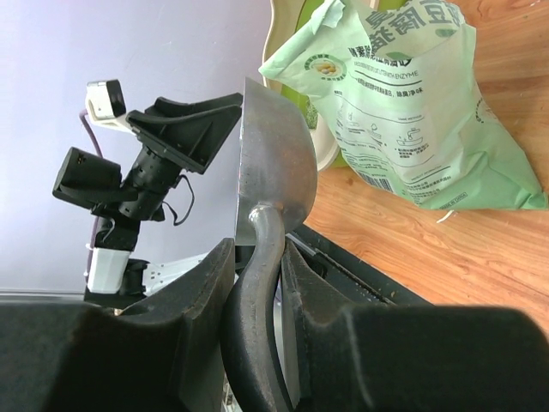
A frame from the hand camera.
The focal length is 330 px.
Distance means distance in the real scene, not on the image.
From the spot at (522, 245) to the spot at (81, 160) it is 48.1 cm.
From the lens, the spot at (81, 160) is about 38.4 cm away.
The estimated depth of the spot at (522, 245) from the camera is 32.8 cm.
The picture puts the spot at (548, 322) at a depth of 30.1 cm.
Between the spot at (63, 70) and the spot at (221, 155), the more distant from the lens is the spot at (221, 155).
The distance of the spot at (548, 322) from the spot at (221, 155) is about 76.1 cm.
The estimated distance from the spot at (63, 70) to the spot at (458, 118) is 79.7 cm.
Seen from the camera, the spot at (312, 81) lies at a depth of 42.2 cm.
